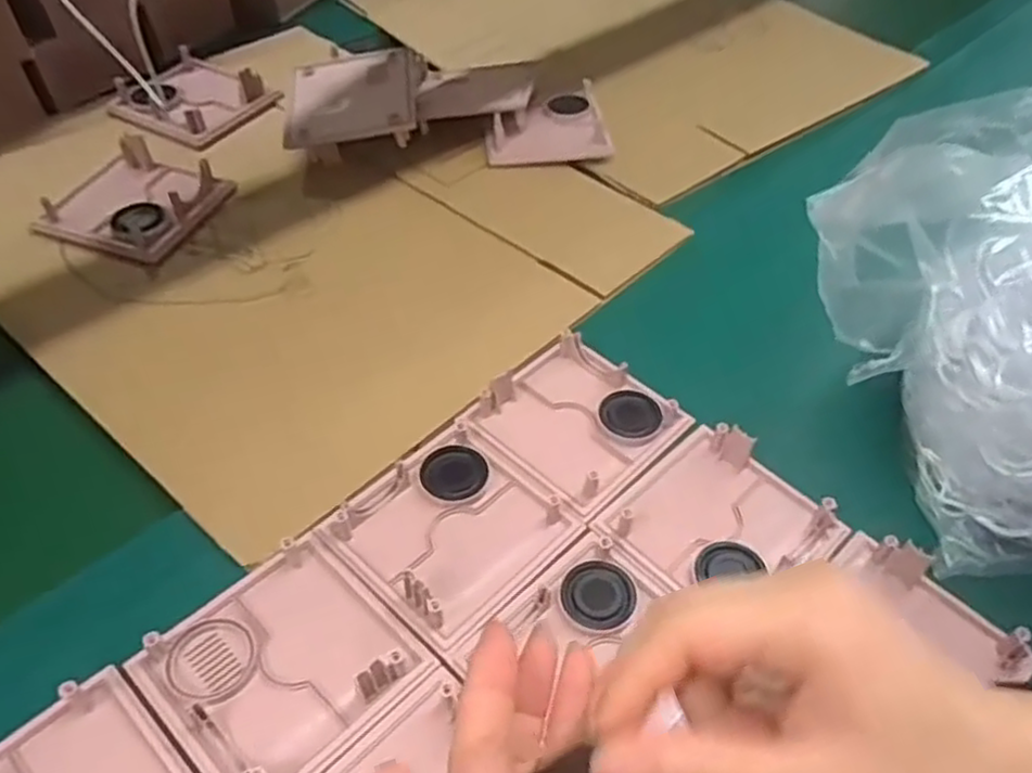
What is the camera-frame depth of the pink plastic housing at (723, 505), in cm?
42.6
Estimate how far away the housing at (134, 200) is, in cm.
57.2
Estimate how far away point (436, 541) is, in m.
0.396
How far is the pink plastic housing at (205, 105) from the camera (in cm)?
65.9
